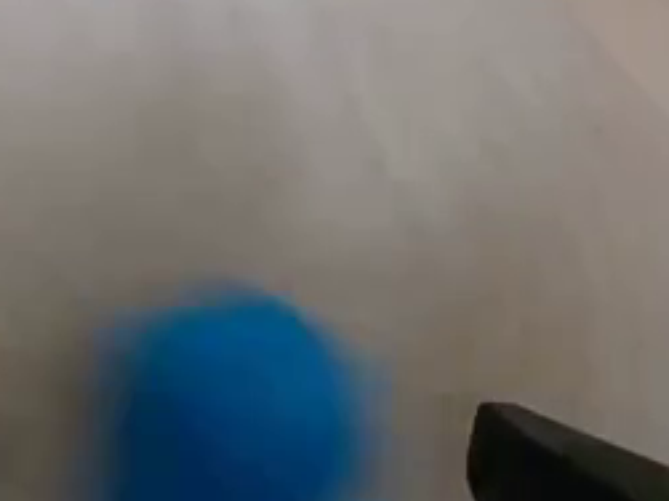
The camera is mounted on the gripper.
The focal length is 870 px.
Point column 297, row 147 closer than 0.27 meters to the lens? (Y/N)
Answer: Y
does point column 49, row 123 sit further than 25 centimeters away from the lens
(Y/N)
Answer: N
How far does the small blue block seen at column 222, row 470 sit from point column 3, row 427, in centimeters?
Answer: approximately 3.5 centimeters
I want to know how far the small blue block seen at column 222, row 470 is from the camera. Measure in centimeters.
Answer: approximately 13.3 centimeters
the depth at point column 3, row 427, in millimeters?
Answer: approximately 125 millimeters
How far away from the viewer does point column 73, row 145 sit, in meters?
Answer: approximately 0.125 meters
